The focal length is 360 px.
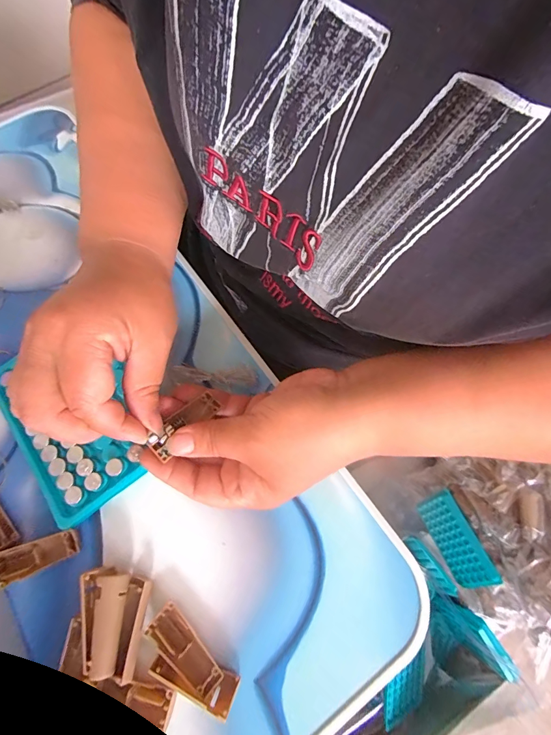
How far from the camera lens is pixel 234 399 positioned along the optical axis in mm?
248

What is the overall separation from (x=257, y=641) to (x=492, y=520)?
412mm

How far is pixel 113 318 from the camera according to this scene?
0.599 feet

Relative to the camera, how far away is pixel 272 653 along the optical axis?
0.708 ft

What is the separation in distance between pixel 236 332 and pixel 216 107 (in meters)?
0.148

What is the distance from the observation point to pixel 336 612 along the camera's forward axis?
222 mm

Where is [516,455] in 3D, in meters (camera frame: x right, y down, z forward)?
(0.139, 0.051, 0.209)

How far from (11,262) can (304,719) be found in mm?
405

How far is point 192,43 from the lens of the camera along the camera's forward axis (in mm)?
164

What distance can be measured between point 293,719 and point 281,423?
0.171 m

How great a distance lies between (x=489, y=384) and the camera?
0.189 m

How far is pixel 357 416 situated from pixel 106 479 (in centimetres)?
17.3

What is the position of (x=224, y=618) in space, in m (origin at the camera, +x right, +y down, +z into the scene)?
(-0.032, 0.154, 0.223)

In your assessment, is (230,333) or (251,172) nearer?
(251,172)

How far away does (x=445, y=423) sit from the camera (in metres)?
0.194

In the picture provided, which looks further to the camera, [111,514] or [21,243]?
[21,243]

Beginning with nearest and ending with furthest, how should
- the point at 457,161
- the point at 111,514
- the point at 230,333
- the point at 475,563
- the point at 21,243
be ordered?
the point at 457,161
the point at 111,514
the point at 230,333
the point at 21,243
the point at 475,563

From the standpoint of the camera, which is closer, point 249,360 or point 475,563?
point 249,360

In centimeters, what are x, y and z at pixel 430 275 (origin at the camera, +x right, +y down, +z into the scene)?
(6.9, -4.1, 16.0)

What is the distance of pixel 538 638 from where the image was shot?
47.8cm

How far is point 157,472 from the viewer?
8.74 inches

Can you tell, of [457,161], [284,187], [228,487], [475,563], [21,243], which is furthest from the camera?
[475,563]
